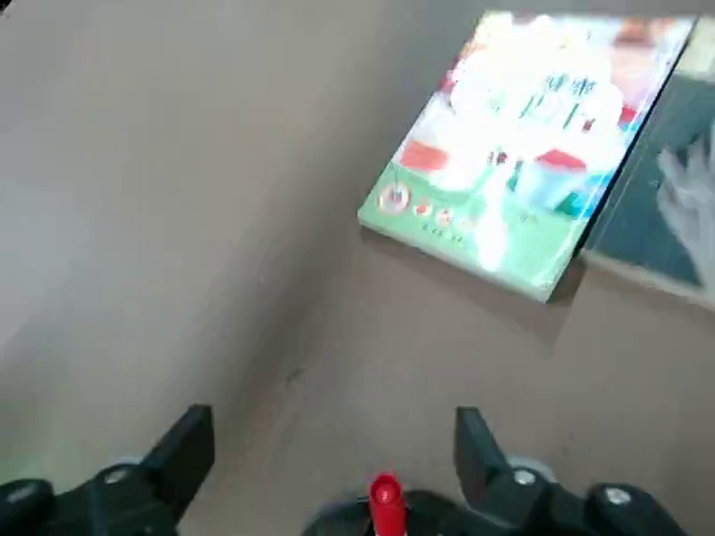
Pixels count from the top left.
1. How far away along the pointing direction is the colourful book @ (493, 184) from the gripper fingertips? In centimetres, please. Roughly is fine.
20 cm
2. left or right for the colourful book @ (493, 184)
right
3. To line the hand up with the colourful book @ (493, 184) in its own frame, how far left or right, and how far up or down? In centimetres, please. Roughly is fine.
right by 11 cm, up by 10 cm
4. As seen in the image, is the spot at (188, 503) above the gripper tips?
no
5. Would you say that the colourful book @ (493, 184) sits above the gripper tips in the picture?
yes
